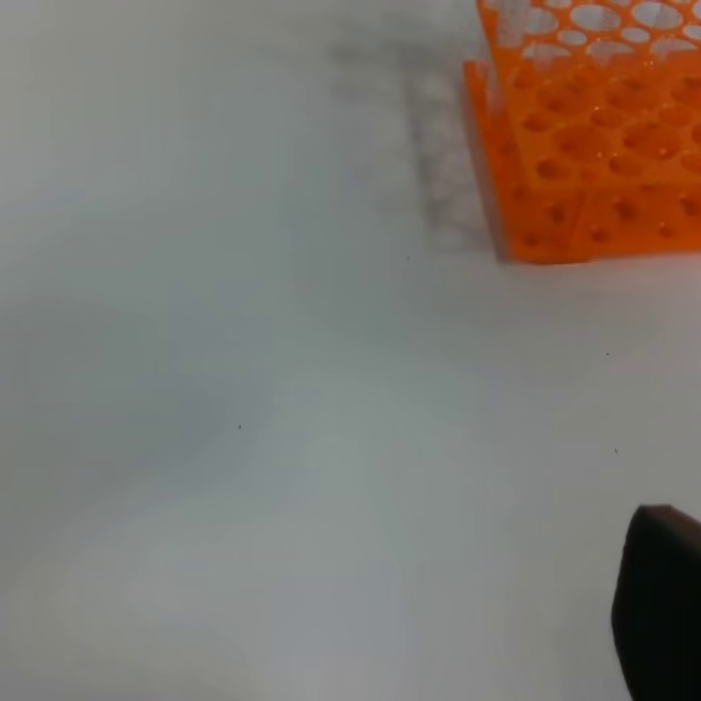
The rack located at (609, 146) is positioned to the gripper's right.
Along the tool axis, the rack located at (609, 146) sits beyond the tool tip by 14 inches.
